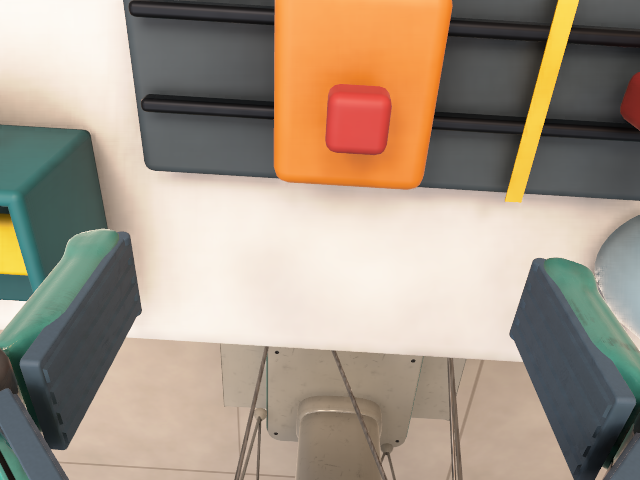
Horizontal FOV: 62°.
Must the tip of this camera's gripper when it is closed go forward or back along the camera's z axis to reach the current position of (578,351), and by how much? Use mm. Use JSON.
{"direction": "back", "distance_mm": 31}

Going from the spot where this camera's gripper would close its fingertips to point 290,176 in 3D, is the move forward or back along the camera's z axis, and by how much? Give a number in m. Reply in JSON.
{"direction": "forward", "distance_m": 0.032}

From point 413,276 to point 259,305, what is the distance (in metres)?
0.076

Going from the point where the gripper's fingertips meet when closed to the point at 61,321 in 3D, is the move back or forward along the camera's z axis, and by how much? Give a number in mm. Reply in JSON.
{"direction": "back", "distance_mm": 35}

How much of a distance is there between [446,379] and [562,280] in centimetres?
106.4

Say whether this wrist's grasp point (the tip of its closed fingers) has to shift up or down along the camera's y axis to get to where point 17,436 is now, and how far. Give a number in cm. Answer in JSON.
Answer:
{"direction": "down", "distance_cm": 1.8}

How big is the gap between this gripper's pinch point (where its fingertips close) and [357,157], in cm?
4.6

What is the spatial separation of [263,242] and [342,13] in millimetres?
122

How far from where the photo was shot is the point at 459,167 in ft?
0.660

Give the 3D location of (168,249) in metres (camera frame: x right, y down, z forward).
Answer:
(-0.070, 0.004, 0.247)

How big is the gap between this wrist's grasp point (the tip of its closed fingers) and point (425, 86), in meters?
0.063

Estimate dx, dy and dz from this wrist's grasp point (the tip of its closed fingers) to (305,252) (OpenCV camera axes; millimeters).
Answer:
(-9, -5, 109)

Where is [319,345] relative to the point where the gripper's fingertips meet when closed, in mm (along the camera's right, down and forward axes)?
(-2, 44, 142)

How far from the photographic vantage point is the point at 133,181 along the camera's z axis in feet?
0.751

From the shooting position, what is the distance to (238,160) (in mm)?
203

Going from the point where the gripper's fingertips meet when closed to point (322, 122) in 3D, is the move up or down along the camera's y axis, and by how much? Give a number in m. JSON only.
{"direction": "up", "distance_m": 0.045}

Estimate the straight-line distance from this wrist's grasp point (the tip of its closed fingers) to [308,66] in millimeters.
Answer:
61

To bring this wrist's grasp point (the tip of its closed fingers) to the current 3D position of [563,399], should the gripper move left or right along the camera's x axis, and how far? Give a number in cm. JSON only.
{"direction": "right", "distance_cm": 4.7}

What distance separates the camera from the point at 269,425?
3.686 feet

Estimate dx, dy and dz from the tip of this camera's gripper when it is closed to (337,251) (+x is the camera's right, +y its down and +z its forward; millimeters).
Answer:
(6, -6, 109)
